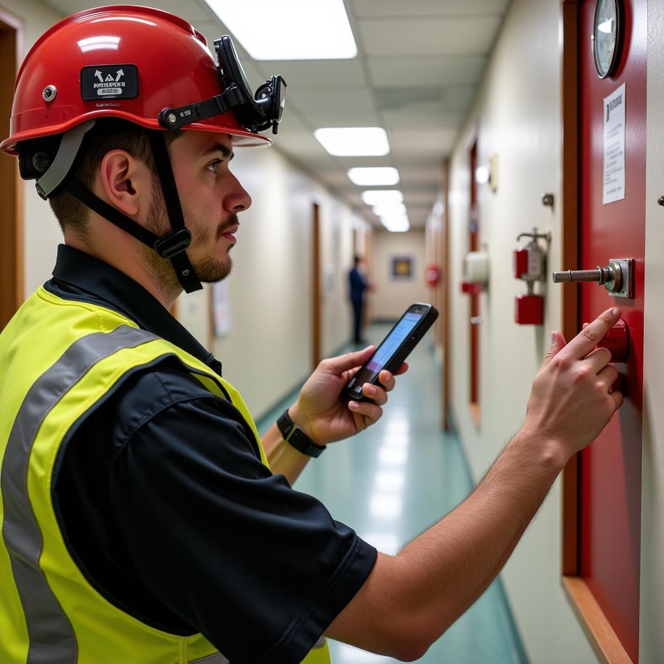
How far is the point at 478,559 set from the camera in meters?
0.85

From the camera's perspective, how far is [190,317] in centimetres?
418

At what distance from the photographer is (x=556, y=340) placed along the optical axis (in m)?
1.10

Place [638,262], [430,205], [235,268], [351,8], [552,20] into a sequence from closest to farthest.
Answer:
1. [638,262]
2. [552,20]
3. [351,8]
4. [235,268]
5. [430,205]

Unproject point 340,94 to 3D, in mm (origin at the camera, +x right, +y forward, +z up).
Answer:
(55, 4270, 1506)

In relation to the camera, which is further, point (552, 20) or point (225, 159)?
point (552, 20)

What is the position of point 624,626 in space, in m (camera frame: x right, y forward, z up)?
(0.57, 1.32, -0.58)

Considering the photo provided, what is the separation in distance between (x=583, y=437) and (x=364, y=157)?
6.20 meters

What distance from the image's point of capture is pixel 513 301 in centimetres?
267

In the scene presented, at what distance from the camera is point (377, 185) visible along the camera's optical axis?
361 inches

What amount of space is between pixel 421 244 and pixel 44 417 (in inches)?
701

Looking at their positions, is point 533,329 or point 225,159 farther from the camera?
point 533,329

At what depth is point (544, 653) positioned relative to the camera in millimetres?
2014

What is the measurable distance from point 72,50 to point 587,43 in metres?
1.20

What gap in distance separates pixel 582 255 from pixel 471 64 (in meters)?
2.35

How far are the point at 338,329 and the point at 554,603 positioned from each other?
30.0 ft

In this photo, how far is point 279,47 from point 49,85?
2.58 metres

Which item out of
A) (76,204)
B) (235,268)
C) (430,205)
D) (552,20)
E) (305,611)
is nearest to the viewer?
(305,611)

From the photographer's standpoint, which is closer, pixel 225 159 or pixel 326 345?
pixel 225 159

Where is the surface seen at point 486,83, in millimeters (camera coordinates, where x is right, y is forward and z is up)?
(836, 3645, 1341)

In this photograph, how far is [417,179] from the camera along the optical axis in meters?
8.40

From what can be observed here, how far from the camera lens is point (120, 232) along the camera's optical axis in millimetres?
982

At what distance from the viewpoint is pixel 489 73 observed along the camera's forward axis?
3529 millimetres
